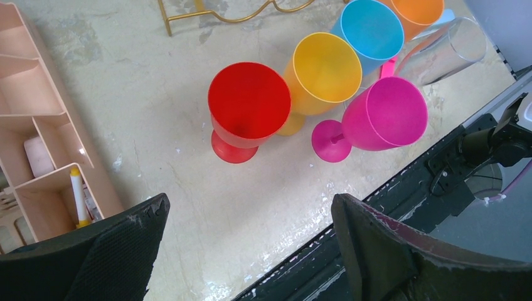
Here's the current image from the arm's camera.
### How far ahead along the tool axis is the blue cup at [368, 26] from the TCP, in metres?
0.282 metres

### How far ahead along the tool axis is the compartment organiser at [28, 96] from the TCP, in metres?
0.206 metres

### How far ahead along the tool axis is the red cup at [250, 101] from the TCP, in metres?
0.188 metres

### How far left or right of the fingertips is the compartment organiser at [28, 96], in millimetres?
305 millimetres to the left

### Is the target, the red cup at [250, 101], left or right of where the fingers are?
left

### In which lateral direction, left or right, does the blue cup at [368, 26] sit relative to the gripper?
right

